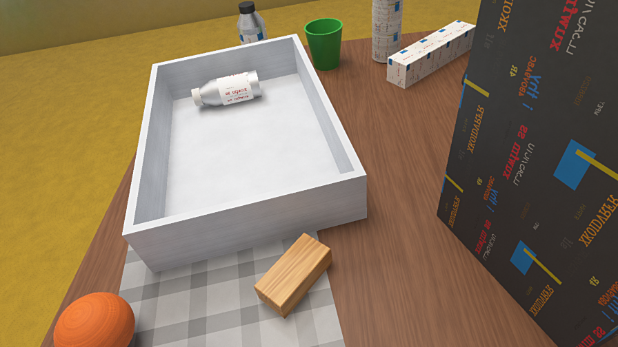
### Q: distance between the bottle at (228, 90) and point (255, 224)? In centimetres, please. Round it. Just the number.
30

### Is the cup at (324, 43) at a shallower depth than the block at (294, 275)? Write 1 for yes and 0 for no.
0

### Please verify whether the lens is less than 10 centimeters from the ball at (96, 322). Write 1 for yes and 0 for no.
0

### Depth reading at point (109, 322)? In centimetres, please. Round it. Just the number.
33

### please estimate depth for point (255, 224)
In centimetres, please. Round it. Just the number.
41

